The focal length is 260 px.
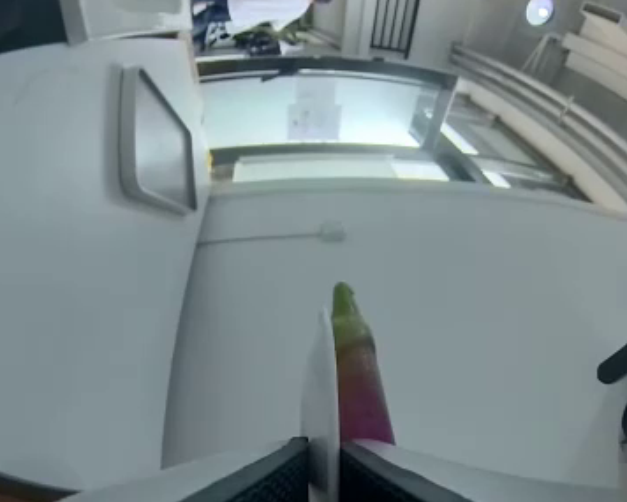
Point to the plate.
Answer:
(321, 367)

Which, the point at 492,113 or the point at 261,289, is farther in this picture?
the point at 492,113

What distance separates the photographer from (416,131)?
2241 mm

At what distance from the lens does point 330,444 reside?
0.267 ft

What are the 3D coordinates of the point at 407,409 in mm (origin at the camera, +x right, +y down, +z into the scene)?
(287, 462, 673)

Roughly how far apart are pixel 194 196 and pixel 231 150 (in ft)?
4.730

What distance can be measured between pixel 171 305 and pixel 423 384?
772mm

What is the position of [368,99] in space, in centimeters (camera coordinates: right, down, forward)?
(42.5, -119.9, 201.1)

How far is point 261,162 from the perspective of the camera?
206.9 cm

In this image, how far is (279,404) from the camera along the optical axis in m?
0.650

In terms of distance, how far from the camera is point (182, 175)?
2.489 feet

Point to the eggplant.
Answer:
[361, 384]

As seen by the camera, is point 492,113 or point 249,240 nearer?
point 249,240

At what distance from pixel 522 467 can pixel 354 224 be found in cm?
110.8

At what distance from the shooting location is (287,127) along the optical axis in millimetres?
2116

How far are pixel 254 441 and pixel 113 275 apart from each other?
1.757 feet

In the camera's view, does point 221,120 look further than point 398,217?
Yes

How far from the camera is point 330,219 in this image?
1146 mm

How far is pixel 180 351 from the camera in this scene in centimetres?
72.3
